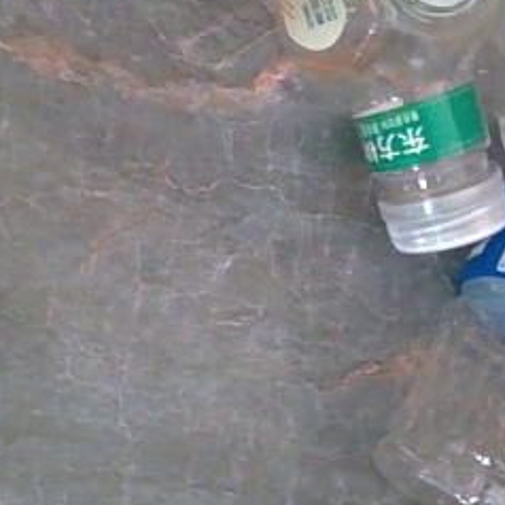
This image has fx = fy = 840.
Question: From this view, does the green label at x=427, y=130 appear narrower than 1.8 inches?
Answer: yes

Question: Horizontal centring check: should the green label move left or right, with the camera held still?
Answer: left

